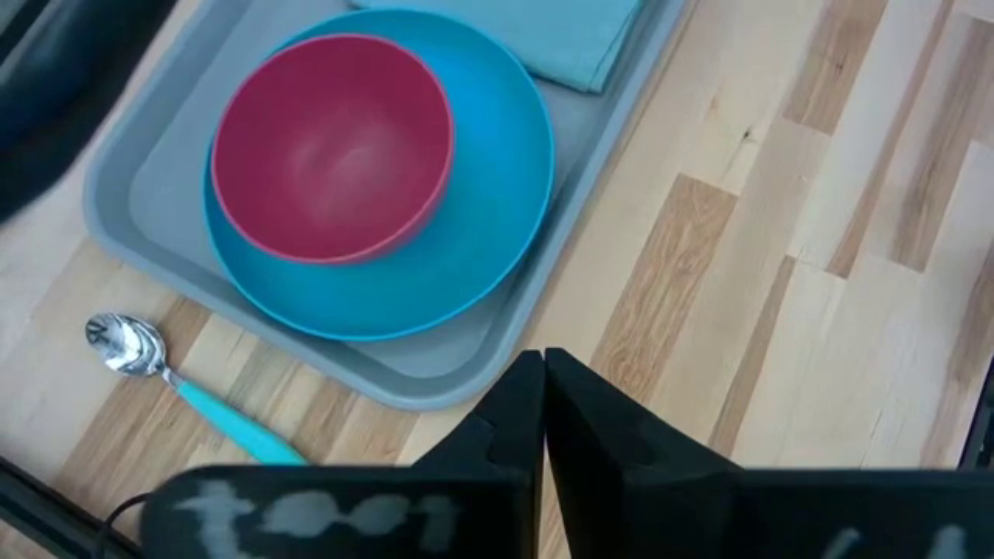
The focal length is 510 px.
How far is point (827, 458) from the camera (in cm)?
32.3
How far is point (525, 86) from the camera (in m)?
0.364
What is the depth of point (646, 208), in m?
0.368
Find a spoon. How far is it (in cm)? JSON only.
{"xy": [126, 340], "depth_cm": 35.7}
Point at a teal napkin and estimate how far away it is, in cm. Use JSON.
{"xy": [564, 33], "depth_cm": 39.5}
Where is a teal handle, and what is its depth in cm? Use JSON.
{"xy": [264, 444], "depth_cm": 33.8}
